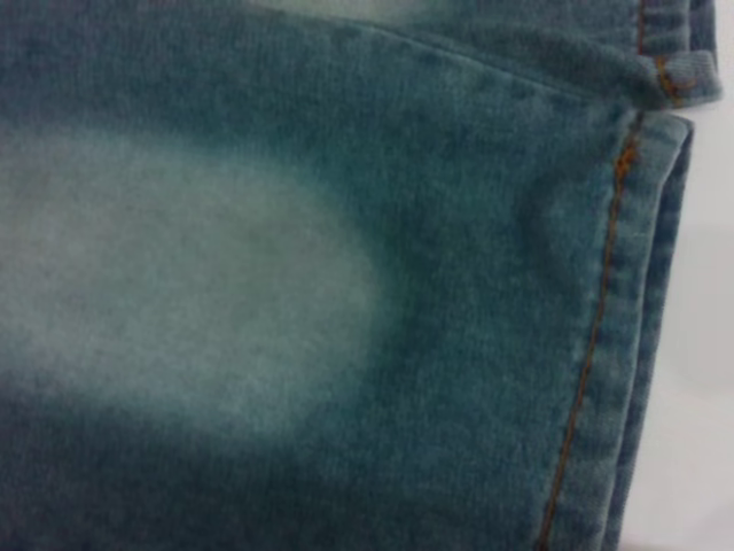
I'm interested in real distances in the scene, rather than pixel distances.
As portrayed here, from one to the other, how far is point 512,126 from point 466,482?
117mm

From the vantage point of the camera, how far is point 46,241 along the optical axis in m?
0.25

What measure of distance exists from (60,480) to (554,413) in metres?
0.16

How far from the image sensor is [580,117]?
0.758 ft

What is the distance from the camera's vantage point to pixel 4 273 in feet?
0.80

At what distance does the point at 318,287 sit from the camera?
23.5 centimetres

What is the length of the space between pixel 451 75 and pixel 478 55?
0.042 ft

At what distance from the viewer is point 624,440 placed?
21.7 centimetres

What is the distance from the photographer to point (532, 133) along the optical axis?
0.771ft

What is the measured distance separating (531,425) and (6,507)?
0.17 m

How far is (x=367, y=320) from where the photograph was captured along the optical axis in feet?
0.76

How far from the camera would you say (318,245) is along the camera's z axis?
0.24 meters

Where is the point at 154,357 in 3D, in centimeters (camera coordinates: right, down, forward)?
(-7.3, 2.7, 23.2)

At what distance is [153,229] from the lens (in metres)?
0.24

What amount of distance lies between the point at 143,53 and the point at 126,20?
0.01 m

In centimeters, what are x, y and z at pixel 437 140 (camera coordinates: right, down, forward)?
(2.2, -4.7, 23.9)

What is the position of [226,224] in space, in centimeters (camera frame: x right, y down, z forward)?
(-5.2, -1.8, 24.3)

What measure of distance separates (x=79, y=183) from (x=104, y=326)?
53mm
